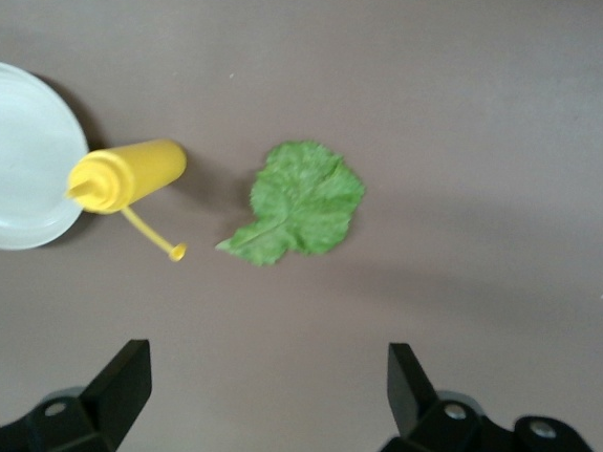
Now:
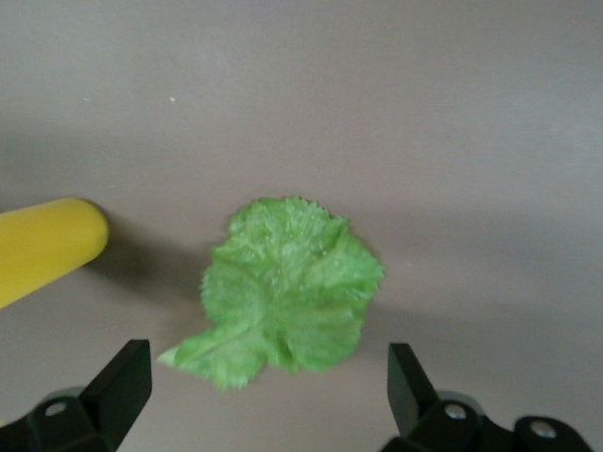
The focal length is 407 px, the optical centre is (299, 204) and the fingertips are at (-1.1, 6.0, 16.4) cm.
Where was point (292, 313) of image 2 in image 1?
[305, 215]
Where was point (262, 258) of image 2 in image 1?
[287, 180]
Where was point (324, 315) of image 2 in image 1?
[326, 216]
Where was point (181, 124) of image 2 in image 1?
[237, 91]
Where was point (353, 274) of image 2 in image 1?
[345, 190]
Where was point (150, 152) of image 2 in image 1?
[216, 109]
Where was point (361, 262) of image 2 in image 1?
[350, 182]
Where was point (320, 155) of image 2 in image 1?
[326, 114]
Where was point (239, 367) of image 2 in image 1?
[270, 251]
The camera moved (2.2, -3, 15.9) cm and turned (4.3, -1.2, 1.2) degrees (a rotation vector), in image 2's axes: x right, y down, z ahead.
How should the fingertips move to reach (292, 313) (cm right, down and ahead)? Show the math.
Match in image 1: (305, 215)
Lens distortion: small
Corrected for the turn = (305, 215) rotated by (-4.3, 1.2, -1.2) degrees = (314, 245)
Disparity in y = 245 - 313 = -68 px
Pixels from centre = 245 - 204 = 41 px
Depth = (focal length × move down - pixels from centre × move ahead) / disparity = (407 × (-3) - 41 × 15.9) / (-68) = (-1221 - 651.9) / (-68) = -1872.9 / (-68) = 27.5 cm
Right of the camera = (x - centre x) × depth / focal length = (292 - 299) × 27.5 / 407 = -0.5 cm
Down from the camera = (y - centre y) × depth / focal length = (313 - 204) × 27.5 / 407 = 7.4 cm
From the fingertips = (right, down, depth) - fingertips = (-0.5, 7.4, 27.5) - (-1.1, 6.0, 16.4) = (0.6, 1.4, 11.1) cm
Between the fingers? no
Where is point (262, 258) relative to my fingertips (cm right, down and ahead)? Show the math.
Match in image 1: (287, 180)
Lens distortion: small
Corrected for the turn = (287, 180) rotated by (-4.3, 1.2, -1.2) degrees = (295, 211)
Disparity in y = 211 - 258 = -47 px
Pixels from centre = 211 - 204 = 7 px
Depth = (focal length × move down - pixels from centre × move ahead) / disparity = (407 × (-3) - 7 × 15.9) / (-47) = (-1221 - 111.3) / (-47) = -1332.3 / (-47) = 28.3 cm
Right of the camera = (x - centre x) × depth / focal length = (262 - 299) × 28.3 / 407 = -2.6 cm
Down from the camera = (y - centre y) × depth / focal length = (258 - 204) × 28.3 / 407 = 3.8 cm
From the fingertips = (right, down, depth) - fingertips = (-2.6, 3.8, 28.3) - (-1.1, 6.0, 16.4) = (-1.5, -2.2, 11.9) cm
Between the fingers? no
